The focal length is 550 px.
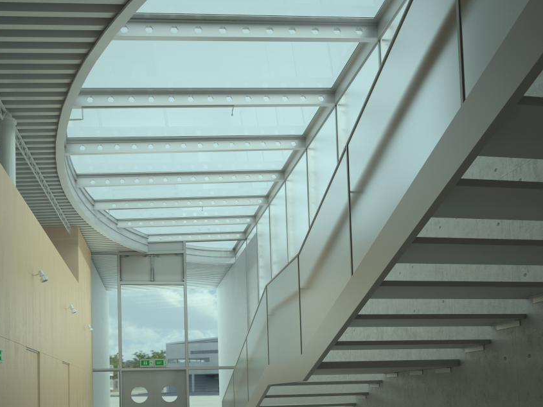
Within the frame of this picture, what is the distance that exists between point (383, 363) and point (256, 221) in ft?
36.4

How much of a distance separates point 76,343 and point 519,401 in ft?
33.8

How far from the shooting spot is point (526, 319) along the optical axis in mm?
4407

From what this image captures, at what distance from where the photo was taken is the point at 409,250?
3.46 m

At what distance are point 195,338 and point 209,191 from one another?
500 cm

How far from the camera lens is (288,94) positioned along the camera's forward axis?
961 centimetres

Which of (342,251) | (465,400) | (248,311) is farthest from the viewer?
(248,311)

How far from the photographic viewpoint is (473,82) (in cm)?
273

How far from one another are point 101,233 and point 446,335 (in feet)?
36.2

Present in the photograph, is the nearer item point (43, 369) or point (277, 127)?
point (43, 369)

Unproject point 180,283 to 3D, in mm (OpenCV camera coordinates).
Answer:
(-2786, 2362, 16683)

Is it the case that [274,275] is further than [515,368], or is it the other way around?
[274,275]

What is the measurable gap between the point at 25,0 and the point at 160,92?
307 cm

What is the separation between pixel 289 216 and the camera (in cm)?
1236

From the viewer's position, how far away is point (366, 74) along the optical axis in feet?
27.9

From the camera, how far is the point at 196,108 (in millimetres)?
9771

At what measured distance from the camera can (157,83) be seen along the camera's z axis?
29.2ft

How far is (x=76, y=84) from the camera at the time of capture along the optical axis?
24.9 feet

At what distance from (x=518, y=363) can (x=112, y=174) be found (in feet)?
31.3

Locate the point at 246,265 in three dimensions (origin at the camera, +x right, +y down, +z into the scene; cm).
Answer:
(-78, 188, 1727)

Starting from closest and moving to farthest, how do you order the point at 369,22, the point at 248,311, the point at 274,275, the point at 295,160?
the point at 369,22 < the point at 295,160 < the point at 274,275 < the point at 248,311

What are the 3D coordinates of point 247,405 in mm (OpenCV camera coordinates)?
(-355, 2959, 7785)

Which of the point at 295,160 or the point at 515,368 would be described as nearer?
the point at 515,368
